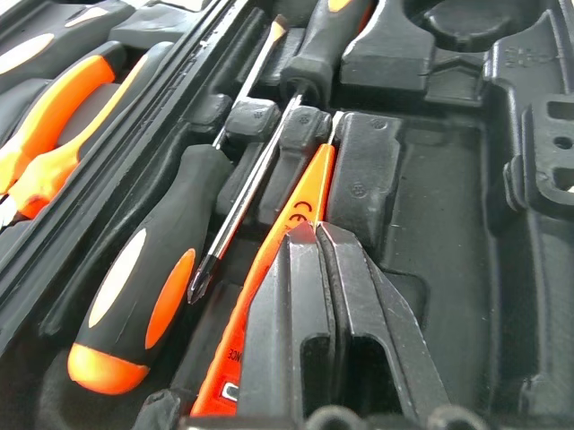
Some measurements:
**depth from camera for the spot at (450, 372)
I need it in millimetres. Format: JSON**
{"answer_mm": 96}

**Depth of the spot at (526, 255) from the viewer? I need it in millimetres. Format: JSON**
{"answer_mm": 94}

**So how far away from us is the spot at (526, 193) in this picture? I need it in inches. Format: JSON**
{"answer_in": 3.9}

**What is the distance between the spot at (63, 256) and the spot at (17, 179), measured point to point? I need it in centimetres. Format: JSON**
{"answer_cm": 5.3}

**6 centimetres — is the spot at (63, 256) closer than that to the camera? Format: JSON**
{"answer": false}

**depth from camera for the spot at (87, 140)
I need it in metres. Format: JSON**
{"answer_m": 0.136}

